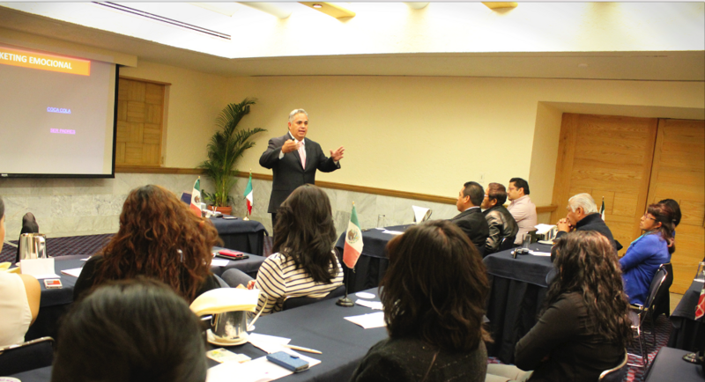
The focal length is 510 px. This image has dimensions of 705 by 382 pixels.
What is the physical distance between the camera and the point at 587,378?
2047 millimetres

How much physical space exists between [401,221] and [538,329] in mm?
5359

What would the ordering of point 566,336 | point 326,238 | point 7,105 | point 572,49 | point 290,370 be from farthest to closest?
1. point 7,105
2. point 572,49
3. point 326,238
4. point 566,336
5. point 290,370

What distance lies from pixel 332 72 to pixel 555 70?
335 cm

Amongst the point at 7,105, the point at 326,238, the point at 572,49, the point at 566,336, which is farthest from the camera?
the point at 7,105

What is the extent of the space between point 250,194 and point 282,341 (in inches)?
136

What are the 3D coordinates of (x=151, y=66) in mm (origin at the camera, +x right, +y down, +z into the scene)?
(-3211, -1988, 8133)

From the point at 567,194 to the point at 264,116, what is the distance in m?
5.13

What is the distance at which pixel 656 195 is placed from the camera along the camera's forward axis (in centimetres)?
661

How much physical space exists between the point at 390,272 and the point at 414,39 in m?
4.92

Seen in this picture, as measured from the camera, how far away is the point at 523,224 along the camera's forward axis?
18.5 feet

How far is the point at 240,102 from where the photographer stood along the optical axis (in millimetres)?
9375

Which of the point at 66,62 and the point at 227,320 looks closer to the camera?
the point at 227,320

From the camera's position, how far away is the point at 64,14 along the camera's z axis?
573cm

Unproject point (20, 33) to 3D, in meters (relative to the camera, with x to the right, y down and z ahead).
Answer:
(-4.24, -2.02, 6.51)

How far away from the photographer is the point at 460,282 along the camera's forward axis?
1.31 meters

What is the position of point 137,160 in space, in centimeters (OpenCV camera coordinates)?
(-353, -50, 839)

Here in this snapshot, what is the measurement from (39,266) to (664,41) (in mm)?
5082

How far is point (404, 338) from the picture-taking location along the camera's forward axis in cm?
131

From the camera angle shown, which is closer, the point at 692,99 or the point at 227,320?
the point at 227,320

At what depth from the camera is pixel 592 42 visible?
4.83 meters

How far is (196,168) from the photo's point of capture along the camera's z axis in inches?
359

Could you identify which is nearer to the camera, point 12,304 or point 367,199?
point 12,304
